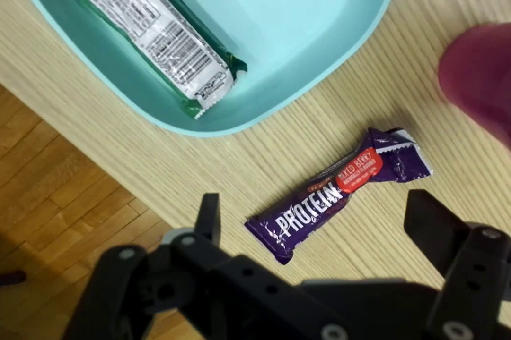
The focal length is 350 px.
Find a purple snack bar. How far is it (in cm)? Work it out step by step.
Pixel: (387, 161)
Edges: (258, 238), (414, 142)
Apparent size = sqrt((414 - 258)**2 + (238 - 142)**2) = 183 px
True size ~ 14.0 cm
Depth = focal length * true size / apparent size = 350 * 14.0 / 183 = 26.8 cm
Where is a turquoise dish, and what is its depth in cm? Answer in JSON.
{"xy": [294, 38], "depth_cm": 22.9}
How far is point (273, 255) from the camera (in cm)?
29.4
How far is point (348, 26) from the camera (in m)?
0.215
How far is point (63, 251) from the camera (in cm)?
123.9
